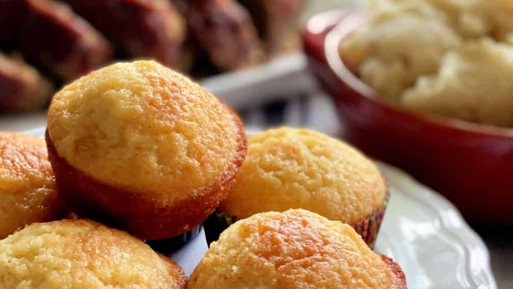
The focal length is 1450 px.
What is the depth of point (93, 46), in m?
0.724
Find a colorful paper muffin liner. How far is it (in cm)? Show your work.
Position in the image: (360, 226)
Opposite edges: (204, 226), (383, 220)
Apparent span = √((383 − 204)² + (226 − 220)²) = 179 px
Actual span ≈ 6.9 cm
Distance = focal length × actual span / apparent span = 1450 × 6.9 / 179 = 55.9 cm
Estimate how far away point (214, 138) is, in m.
0.534
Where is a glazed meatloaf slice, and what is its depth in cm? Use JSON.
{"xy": [23, 22], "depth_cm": 74.0}
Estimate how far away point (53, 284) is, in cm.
50.2
